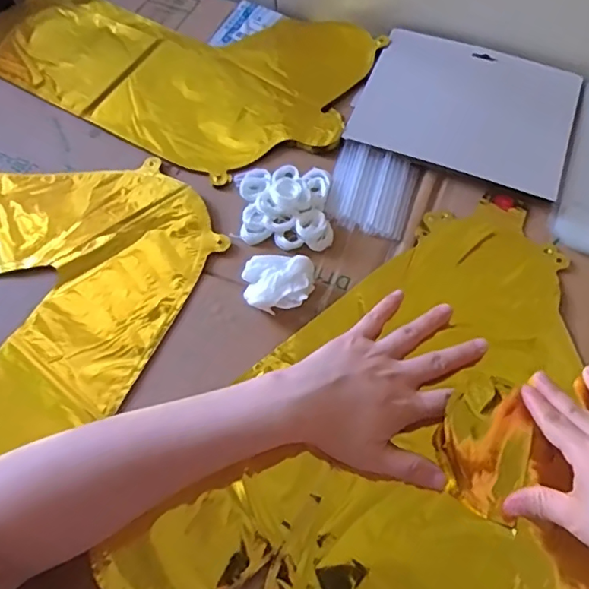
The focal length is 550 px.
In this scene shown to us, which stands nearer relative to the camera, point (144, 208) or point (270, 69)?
point (144, 208)

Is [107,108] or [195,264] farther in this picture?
[107,108]

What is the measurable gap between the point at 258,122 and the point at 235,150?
0.036 metres

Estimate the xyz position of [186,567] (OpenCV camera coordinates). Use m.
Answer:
(-0.069, 0.176, 0.366)

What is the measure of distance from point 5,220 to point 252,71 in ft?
0.900

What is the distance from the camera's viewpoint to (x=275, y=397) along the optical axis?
1.188ft

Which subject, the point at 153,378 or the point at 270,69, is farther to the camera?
the point at 270,69

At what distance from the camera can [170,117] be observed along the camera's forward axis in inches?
21.03

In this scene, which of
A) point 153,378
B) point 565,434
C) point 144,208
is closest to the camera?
point 565,434

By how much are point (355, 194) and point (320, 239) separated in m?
0.055

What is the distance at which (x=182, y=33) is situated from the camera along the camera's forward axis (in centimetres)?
58.1

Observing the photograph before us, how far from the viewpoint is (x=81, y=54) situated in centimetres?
58.6

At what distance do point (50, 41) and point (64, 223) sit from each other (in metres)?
0.247

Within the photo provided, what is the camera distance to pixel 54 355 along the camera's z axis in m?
0.431

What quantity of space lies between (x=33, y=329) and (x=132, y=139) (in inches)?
7.68

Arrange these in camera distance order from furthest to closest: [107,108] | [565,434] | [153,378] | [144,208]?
[107,108] > [144,208] > [153,378] > [565,434]

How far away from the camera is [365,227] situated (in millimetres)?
468

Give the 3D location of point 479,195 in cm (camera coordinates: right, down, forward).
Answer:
(16.6, -8.9, 48.7)

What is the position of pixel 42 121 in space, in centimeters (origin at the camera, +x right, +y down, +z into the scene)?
(-24.1, -16.7, 53.7)

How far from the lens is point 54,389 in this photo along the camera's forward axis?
1.385 feet

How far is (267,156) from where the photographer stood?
508 millimetres

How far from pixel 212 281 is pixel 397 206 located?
0.566ft

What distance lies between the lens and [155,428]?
351 mm
